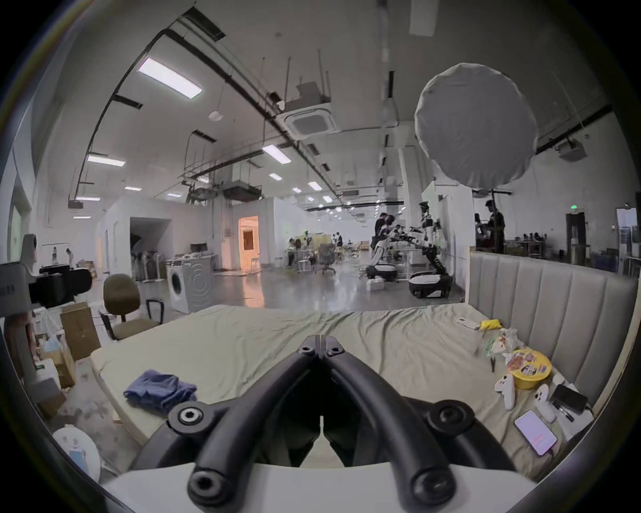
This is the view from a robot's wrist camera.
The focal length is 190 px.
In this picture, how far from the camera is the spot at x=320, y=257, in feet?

Looks like 18.8 ft.

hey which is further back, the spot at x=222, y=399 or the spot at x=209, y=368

That would be the spot at x=209, y=368.

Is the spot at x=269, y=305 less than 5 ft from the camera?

No.

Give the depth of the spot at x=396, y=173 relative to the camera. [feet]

Around 22.2 ft.

